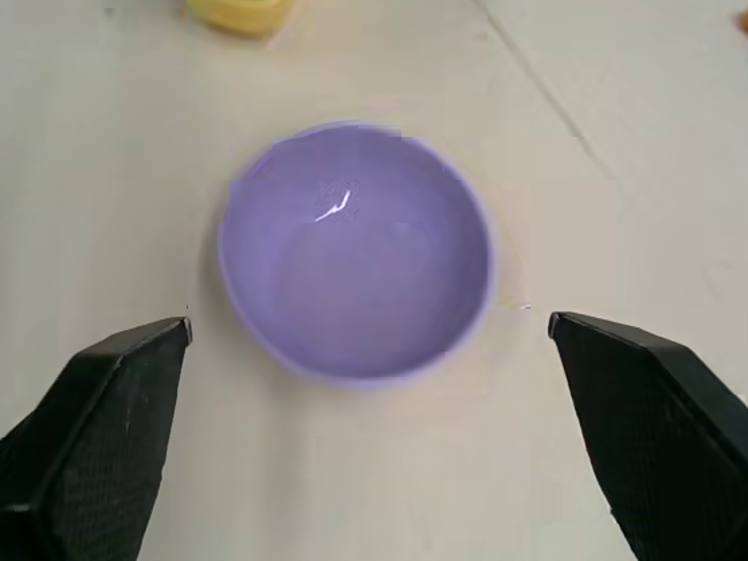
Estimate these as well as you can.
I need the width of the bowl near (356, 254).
129 mm
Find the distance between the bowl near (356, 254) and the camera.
278 mm
